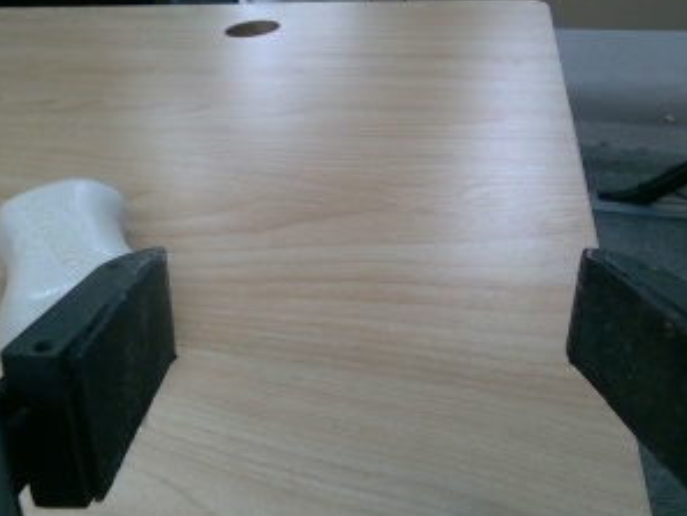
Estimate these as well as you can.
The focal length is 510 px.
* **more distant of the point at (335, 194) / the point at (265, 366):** the point at (335, 194)
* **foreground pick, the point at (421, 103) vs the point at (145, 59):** the point at (421, 103)
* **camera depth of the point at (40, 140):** 11.8 in
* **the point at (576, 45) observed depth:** 83.5 in
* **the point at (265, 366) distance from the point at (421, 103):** 7.7 in
